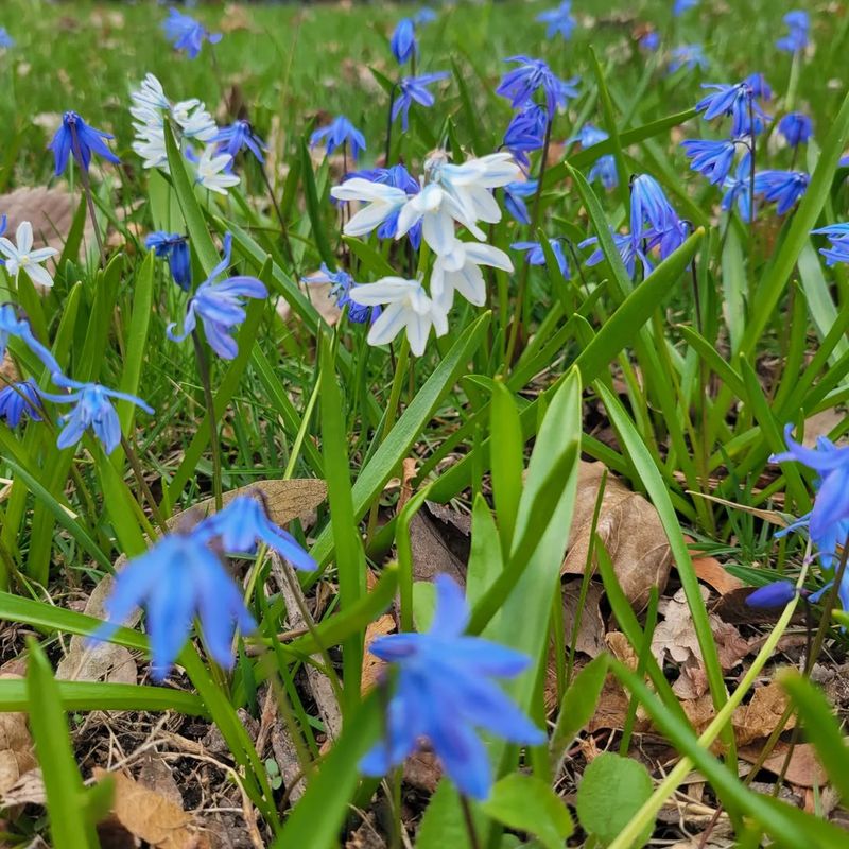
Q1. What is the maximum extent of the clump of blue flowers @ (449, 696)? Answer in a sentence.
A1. Based on the photo, the length of the clump of blue flowers @ (449, 696) is estimated at 2.9 cm.

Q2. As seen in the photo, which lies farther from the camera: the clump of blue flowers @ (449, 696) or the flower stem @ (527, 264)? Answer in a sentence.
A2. Between the flower stem @ (527, 264) and the clump of blue flowers @ (449, 696), the one that lies farther from the camera is the flower stem.

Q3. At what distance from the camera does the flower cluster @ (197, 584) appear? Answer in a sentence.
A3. The photo places the flower cluster @ (197, 584) at a depth of 19.6 cm.

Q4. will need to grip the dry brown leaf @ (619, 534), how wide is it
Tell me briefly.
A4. In reality, the dry brown leaf @ (619, 534) is 3.7 cm wide.

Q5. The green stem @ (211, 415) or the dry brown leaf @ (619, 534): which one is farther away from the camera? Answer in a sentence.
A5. As for the green stem @ (211, 415) and the dry brown leaf @ (619, 534), the farther away is the dry brown leaf.

